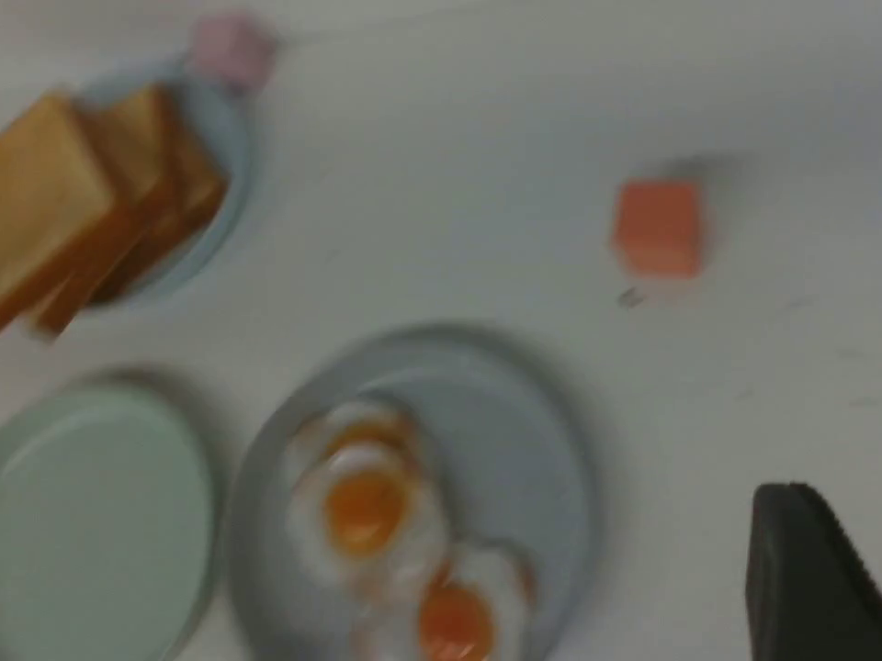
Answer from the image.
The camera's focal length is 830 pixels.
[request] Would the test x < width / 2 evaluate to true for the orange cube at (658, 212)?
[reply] No
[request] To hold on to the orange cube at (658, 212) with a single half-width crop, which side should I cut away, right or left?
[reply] Left
